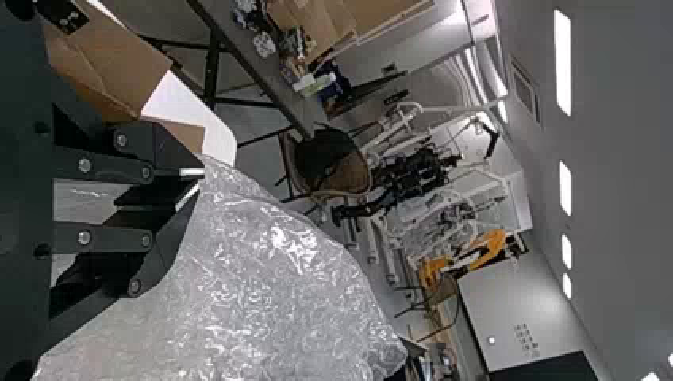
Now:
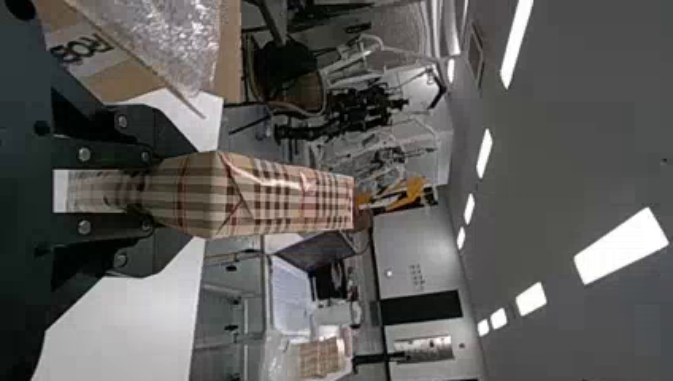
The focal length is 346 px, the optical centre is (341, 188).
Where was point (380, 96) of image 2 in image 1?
[430, 157]
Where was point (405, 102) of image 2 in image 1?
[458, 157]
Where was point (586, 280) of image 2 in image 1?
out of view
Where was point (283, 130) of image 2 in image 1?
[340, 212]
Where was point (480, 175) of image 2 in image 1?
[567, 212]
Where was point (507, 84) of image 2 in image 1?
[568, 111]
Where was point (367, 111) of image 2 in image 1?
[420, 176]
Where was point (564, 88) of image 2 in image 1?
[640, 100]
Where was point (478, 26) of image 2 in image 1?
[519, 63]
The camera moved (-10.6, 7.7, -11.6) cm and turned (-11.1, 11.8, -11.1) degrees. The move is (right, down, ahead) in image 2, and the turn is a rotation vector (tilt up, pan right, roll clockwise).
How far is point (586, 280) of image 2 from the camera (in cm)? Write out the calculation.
In image 1: out of view, so can't triangulate
Depth ≈ 310.3 cm
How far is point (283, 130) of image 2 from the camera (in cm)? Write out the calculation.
In image 1: (340, 212)
Lens distortion: small
Without the rotation = (340, 212) rotated by (11.1, -11.8, 11.1) degrees = (270, 137)
Shift in x = 270 − 283 = -13 px
Pixels from centre = 270 − 341 = -71 px
Depth = (focal length × move right − pixels from centre × move ahead) / shift = (346 × (-10.6) − (-71) × (-11.6)) / (-13) = (-3667.6 − 823.6) / (-13) = -4491.2 / (-13) = 345.5 cm
